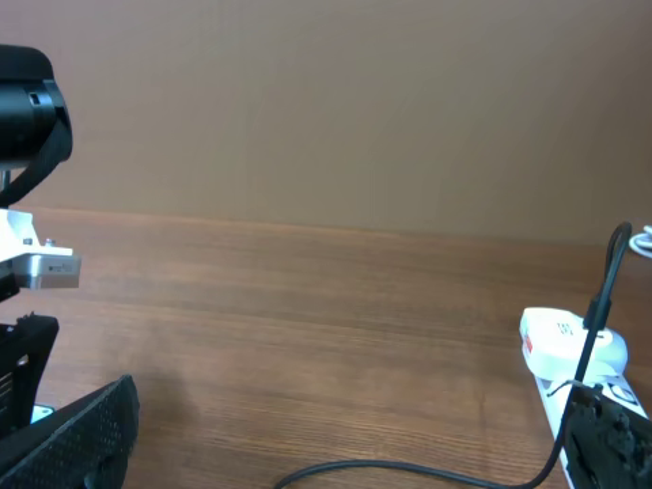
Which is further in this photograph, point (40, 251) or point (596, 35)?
point (596, 35)

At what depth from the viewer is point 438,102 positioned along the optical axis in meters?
0.546

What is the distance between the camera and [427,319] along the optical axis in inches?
17.19

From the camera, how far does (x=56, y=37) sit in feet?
1.966

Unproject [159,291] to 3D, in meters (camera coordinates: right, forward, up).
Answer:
(-0.180, 0.490, -0.051)

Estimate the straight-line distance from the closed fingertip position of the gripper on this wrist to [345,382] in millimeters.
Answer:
277

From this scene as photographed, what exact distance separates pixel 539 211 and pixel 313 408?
16.72 inches

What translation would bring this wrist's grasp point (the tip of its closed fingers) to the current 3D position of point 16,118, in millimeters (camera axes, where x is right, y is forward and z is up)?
(-172, 151, 102)

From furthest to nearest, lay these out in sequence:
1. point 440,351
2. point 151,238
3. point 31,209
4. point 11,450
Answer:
point 31,209, point 151,238, point 440,351, point 11,450

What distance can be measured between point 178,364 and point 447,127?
41.7 cm

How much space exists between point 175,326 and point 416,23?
43.0 centimetres

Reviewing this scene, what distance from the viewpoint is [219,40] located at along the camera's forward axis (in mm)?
562

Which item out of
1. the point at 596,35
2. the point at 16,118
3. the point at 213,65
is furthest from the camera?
the point at 213,65

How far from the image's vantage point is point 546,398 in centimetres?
32.7

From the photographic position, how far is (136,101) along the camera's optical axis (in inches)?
24.30

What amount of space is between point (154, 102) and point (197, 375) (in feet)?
1.340

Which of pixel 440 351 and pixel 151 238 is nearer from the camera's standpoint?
pixel 440 351

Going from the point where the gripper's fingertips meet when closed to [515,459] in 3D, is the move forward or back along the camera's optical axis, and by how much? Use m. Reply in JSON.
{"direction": "forward", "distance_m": 0.195}

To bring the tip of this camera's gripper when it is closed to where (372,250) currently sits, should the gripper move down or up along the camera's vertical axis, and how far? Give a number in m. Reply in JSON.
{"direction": "up", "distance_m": 0.027}

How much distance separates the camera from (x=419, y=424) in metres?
0.319

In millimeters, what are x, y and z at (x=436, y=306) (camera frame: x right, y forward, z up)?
(117, 459, -65)

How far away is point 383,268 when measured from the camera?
0.534m

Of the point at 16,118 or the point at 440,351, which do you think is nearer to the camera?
the point at 16,118

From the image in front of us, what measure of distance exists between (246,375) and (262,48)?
1.317ft

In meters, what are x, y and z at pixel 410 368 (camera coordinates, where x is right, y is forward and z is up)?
(0.073, 0.374, -0.106)

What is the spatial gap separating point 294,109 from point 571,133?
0.355 metres

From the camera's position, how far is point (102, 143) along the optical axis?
2.147ft
